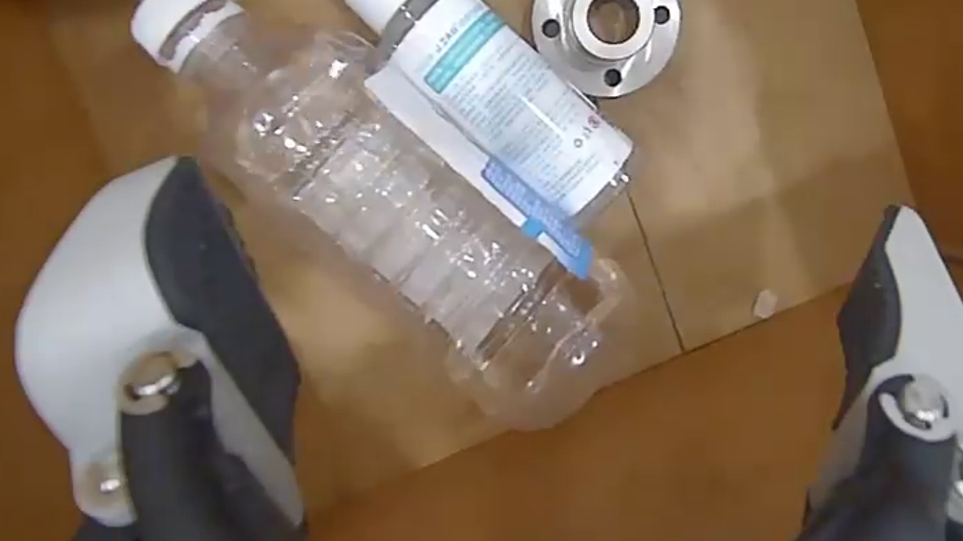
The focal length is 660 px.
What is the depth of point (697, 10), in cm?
25.8
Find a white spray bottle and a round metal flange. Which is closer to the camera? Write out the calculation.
White spray bottle: pixel (475, 84), depth ≈ 21.5 cm
Round metal flange: pixel (606, 18), depth ≈ 24.9 cm
Compare the depths: 21.5 < 24.9
Closer: white spray bottle
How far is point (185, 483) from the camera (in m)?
0.068
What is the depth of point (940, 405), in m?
0.082
